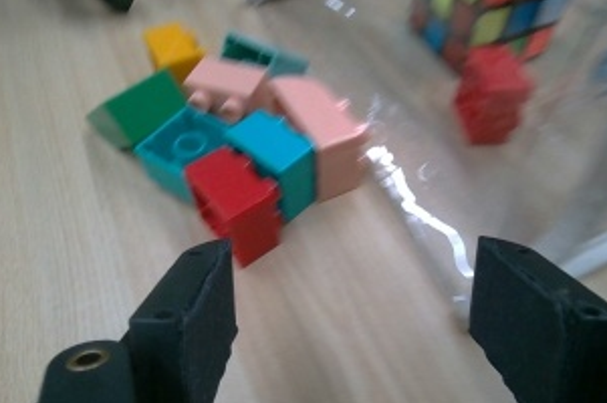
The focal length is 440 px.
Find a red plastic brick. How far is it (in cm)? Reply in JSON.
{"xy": [234, 200], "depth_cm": 15.2}
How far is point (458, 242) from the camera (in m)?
0.18
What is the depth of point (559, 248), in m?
0.13
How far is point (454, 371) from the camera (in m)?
0.15
